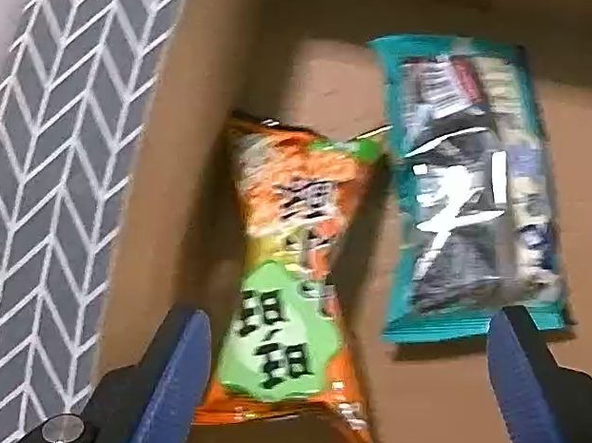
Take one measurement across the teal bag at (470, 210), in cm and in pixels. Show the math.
Physical span ≈ 14.8 cm
Edge pixels: (464, 37), (475, 335)
Apparent span = sqrt((475 - 464)^2 + (335 - 37)^2) = 298 px
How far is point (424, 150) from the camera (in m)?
0.270
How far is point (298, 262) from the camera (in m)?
0.230
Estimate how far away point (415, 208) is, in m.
0.268
